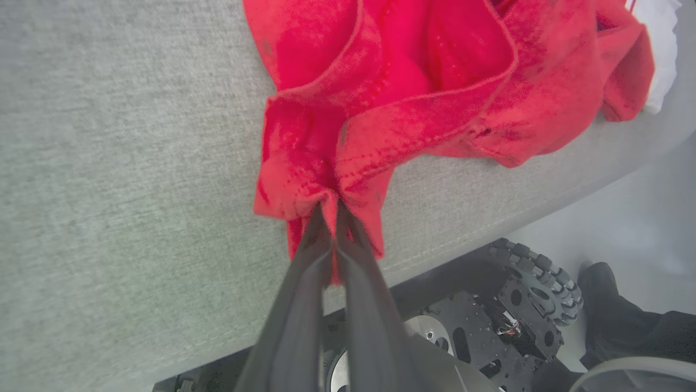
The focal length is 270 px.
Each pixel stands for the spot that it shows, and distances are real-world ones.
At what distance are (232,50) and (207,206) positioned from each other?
0.07 meters

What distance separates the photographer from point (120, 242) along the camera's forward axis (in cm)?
10.1

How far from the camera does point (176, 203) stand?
107 millimetres

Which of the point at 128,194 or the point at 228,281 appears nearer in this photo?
the point at 128,194

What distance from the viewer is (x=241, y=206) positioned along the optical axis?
116 mm

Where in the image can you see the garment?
(424, 65)

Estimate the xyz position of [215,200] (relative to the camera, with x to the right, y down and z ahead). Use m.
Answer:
(-0.055, 0.005, 0.111)

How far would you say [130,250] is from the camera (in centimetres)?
10.3

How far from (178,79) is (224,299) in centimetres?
9.5

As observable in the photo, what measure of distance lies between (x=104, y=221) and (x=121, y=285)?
0.088 feet

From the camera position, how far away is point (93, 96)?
0.302 feet

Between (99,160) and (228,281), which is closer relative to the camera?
(99,160)

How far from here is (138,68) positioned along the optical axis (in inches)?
3.81

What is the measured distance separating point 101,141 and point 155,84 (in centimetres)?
2.8

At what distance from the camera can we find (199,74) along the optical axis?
10.4 centimetres

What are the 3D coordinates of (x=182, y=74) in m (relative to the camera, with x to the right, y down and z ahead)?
(-0.064, -0.044, 0.102)

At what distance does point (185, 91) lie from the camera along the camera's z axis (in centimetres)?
10.2
